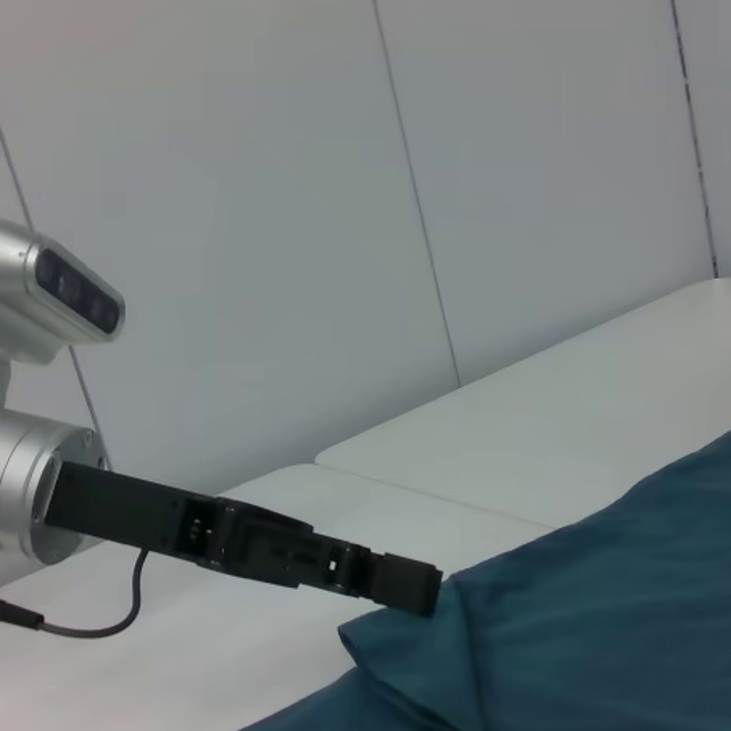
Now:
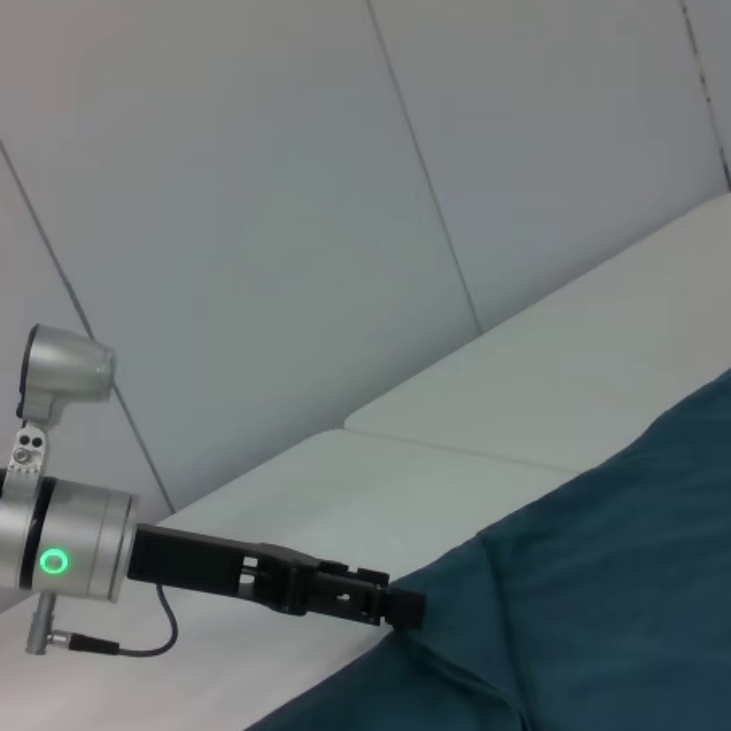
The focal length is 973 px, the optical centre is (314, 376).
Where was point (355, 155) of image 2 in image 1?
[355, 192]
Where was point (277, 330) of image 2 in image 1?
[257, 357]
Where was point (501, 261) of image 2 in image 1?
[487, 317]
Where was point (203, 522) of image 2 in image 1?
hidden
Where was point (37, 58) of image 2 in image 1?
[50, 52]
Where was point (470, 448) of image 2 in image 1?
[444, 494]
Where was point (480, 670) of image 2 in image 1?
[446, 715]
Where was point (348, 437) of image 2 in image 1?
[319, 472]
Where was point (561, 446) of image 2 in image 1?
[538, 501]
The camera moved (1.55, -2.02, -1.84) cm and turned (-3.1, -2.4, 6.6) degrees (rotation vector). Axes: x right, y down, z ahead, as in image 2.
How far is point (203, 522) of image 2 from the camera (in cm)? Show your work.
Same point in image 1: hidden, so can't triangulate
Depth by eye ≈ 84.1 cm
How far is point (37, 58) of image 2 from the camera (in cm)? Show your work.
Same point in image 1: (50, 52)
Lens distortion: small
Without the rotation = (50, 52) rotated by (3.1, 2.4, -6.6) degrees = (50, 27)
Shift in y = 27 - 58 = -31 px
Pixels from centre = 27 - 376 = -349 px
Depth = (focal length * move down - pixels from centre * move ahead) / shift = (973 * (-2.02) - (-349) * (-1.84)) / (-31) = (-1965.46 - 642.16) / (-31) = -2607.62 / (-31) = 84.1 cm
